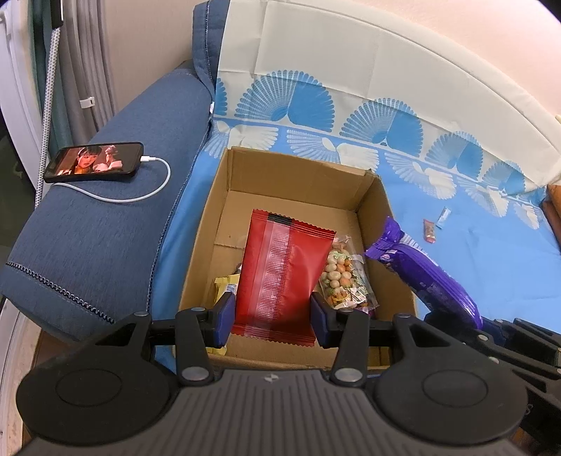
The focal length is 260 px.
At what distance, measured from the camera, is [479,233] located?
57.6cm

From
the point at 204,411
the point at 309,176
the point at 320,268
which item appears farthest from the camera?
the point at 309,176

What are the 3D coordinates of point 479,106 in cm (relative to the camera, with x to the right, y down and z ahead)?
(66.7, -41.8, 56.9)

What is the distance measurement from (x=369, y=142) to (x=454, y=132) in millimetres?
311

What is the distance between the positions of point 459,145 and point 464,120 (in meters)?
0.09

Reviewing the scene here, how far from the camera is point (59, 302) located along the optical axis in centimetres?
20.1

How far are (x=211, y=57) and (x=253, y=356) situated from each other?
670 millimetres

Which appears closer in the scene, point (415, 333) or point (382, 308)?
point (415, 333)

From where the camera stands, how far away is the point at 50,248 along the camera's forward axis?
0.22 metres

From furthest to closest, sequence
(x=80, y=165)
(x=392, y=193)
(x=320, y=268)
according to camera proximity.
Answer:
1. (x=392, y=193)
2. (x=80, y=165)
3. (x=320, y=268)

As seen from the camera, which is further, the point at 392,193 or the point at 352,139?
the point at 352,139

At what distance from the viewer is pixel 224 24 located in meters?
0.49

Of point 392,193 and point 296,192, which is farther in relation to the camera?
point 392,193

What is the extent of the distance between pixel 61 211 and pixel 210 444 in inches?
13.69

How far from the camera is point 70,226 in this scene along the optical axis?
0.25m

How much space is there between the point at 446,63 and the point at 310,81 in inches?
16.91

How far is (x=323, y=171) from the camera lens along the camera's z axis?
1.481ft

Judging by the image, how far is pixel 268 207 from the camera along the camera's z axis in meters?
0.49

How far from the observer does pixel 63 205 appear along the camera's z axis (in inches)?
10.18

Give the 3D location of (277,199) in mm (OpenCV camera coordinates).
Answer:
(8, -70, 506)

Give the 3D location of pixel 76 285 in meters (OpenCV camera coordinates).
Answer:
(-0.217, 0.056, 0.222)

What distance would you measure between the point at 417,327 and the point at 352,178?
40.4cm

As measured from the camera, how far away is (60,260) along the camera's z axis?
0.728 feet
